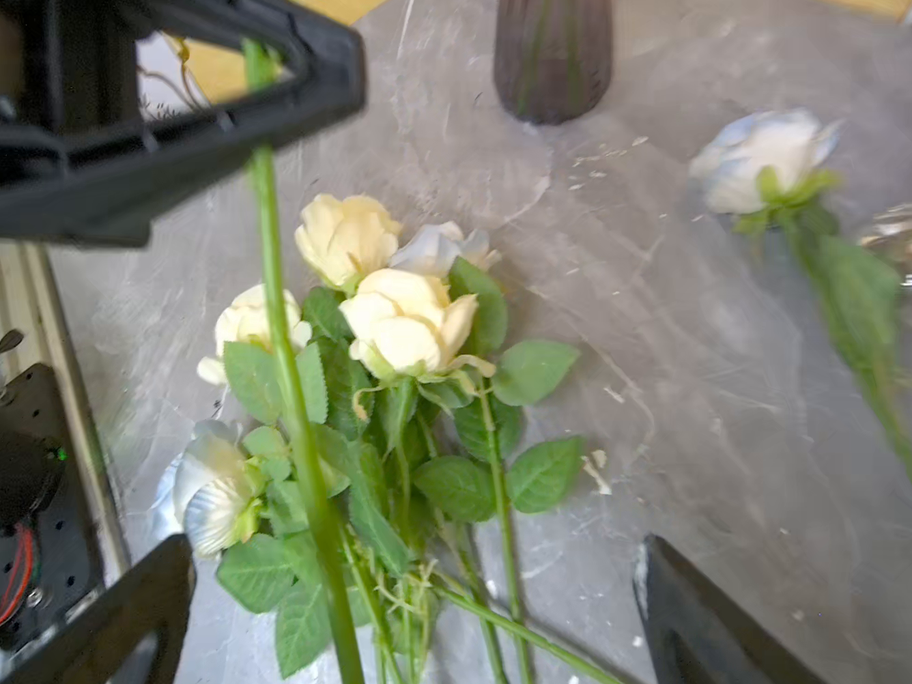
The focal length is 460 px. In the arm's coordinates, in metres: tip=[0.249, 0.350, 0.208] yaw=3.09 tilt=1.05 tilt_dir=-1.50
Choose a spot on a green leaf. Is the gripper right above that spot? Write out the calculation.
Green leaf: at (539, 480)
Going straight down, the gripper lands at: (484, 594)
Gap right in the picture ≈ 0.037 m
Gap up in the picture ≈ 0.052 m
Picture right, in the arm's axes = (cos(yaw), sin(yaw)) = (cos(3.09), sin(3.09)) = (-0.999, 0.052)
Picture up, in the arm's axes = (-sin(yaw), cos(yaw)) = (-0.052, -0.999)
Move = gap right * picture right + gap up * picture up = 0.037 * (-0.999, 0.052) + 0.052 * (-0.052, -0.999) = (-0.040, -0.050) m
Goal = tip + move = (0.249, 0.350) + (-0.040, -0.050) = (0.209, 0.300) m
Length of the move = sqrt((-0.040)^2 + (-0.050)^2) = 0.064 m
Lined up (within 0.02 m)? 0.064 >= 0.02, so no
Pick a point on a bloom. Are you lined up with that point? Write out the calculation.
Bloom: at (785, 142)
Going straight down, the gripper lands at: (484, 594)
Gap right in the picture ≈ 0.214 m
Gap up in the picture ≈ 0.227 m
Picture right, in the arm's axes = (cos(yaw), sin(yaw)) = (cos(3.09), sin(3.09)) = (-0.999, 0.052)
Picture up, in the arm's axes = (-sin(yaw), cos(yaw)) = (-0.052, -0.999)
Move = gap right * picture right + gap up * picture up = 0.214 * (-0.999, 0.052) + 0.227 * (-0.052, -0.999) = (-0.226, -0.216) m
Goal = tip + move = (0.249, 0.350) + (-0.226, -0.216) = (0.023, 0.134) m
Length of the move = sqrt((-0.226)^2 + (-0.216)^2) = 0.313 m
Lined up (within 0.02 m)? 0.313 >= 0.02, so no
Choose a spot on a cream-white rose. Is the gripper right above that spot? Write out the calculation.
Cream-white rose: at (348, 230)
Going straight down, the gripper lands at: (484, 594)
Gap right in the picture ≈ -0.064 m
Gap up in the picture ≈ 0.184 m
Picture right, in the arm's axes = (cos(yaw), sin(yaw)) = (cos(3.09), sin(3.09)) = (-0.999, 0.052)
Picture up, in the arm's axes = (-sin(yaw), cos(yaw)) = (-0.052, -0.999)
Move = gap right * picture right + gap up * picture up = -0.064 * (-0.999, 0.052) + 0.184 * (-0.052, -0.999) = (0.054, -0.187) m
Goal = tip + move = (0.249, 0.350) + (0.054, -0.187) = (0.303, 0.163) m
Length of the move = sqrt(0.054^2 + (-0.187)^2) = 0.195 m
Lined up (within 0.02 m)? 0.195 >= 0.02, so no
